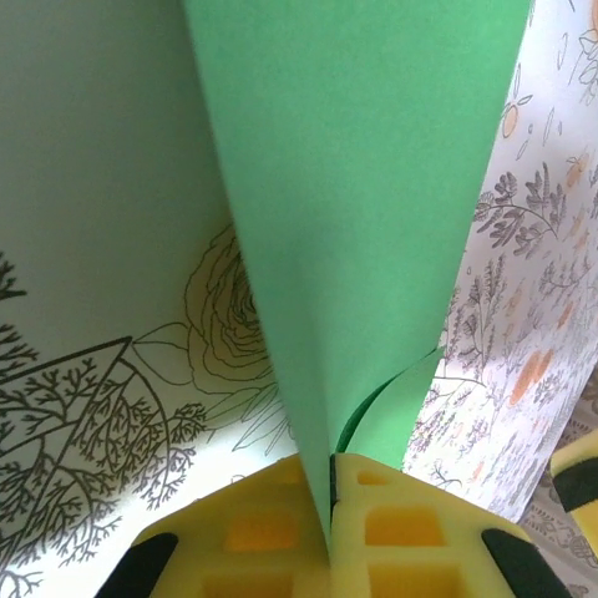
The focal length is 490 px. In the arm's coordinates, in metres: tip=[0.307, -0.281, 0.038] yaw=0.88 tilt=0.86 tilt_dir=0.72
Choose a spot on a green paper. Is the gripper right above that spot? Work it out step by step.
Green paper: pixel (355, 109)
Going straight down, the gripper lands at: (251, 421)
Gap right in the picture ≈ 0.023 m
Gap up in the picture ≈ 0.062 m
Picture right, in the arm's axes = (cos(yaw), sin(yaw)) = (cos(0.88), sin(0.88)) = (0.637, 0.771)
Picture up, in the arm's axes = (-sin(yaw), cos(yaw)) = (-0.771, 0.637)
Move = gap right × picture right + gap up × picture up = 0.023 × (0.637, 0.771) + 0.062 × (-0.771, 0.637) = (-0.033, 0.057) m
New position = tip + move = (0.307, -0.281) + (-0.033, 0.057) = (0.274, -0.224) m
Distance to move = √((-0.033)² + 0.057²) = 0.066 m
Lined up (within 0.02 m)? 0.066 ≥ 0.02, so no
